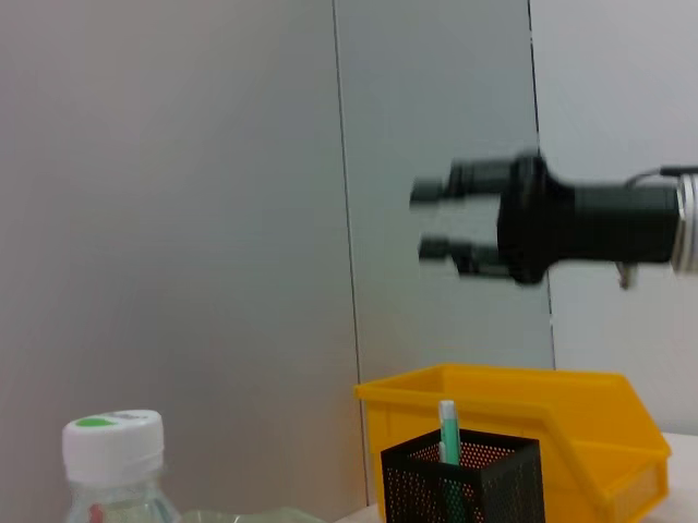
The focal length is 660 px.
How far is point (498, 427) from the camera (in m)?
0.495
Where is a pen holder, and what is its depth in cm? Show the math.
Location: (495, 485)
Opposite edges: (383, 476), (541, 476)
Apparent size = 541 - 383 = 158 px
Actual size ~ 9.7 cm
Distance from the camera = focal length * actual size / apparent size = 660 * 9.7 / 158 = 40.5 cm
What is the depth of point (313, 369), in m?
0.591
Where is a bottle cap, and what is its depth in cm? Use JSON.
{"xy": [112, 449], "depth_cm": 21.1}
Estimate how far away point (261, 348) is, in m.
0.550
